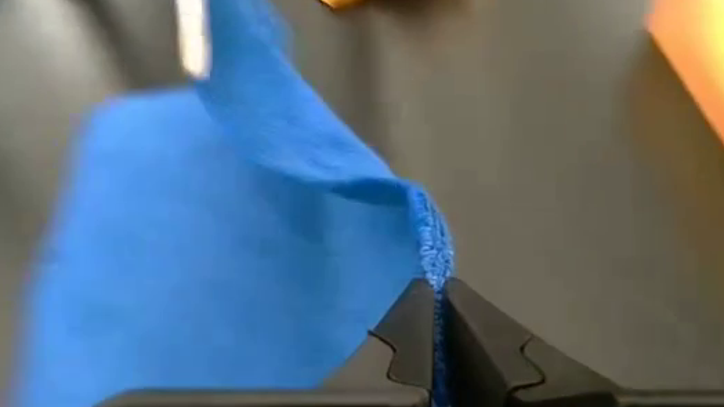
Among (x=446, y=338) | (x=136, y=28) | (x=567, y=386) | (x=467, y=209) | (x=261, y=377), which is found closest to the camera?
(x=567, y=386)

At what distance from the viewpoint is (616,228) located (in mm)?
238

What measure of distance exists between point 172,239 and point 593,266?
235 mm

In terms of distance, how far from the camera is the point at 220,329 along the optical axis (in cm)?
23.0

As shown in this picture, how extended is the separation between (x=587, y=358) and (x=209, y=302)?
0.627 feet

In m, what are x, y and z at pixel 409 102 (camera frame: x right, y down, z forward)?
(0.034, -0.070, 0.315)

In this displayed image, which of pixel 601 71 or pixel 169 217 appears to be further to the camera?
pixel 601 71

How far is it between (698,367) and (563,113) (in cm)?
17.2

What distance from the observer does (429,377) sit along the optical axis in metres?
0.061

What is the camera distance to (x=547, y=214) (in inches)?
9.78

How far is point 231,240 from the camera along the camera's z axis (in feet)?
0.857

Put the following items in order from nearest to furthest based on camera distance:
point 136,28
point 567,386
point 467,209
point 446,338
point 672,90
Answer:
point 567,386 < point 446,338 < point 467,209 < point 672,90 < point 136,28

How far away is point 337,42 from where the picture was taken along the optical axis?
1.203 ft

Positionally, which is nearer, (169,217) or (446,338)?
(446,338)

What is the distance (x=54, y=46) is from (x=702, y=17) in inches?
19.27

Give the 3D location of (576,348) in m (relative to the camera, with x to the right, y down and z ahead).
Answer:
(0.102, 0.069, 0.202)

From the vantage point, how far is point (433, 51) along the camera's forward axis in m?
0.348

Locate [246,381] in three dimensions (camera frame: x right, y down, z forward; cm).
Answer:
(-5.4, 8.5, 21.3)

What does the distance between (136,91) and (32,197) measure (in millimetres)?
105

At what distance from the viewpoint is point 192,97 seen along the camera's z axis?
1.112ft

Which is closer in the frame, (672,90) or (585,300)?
(585,300)

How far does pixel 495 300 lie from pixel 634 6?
0.974 ft

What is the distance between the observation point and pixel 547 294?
0.722ft
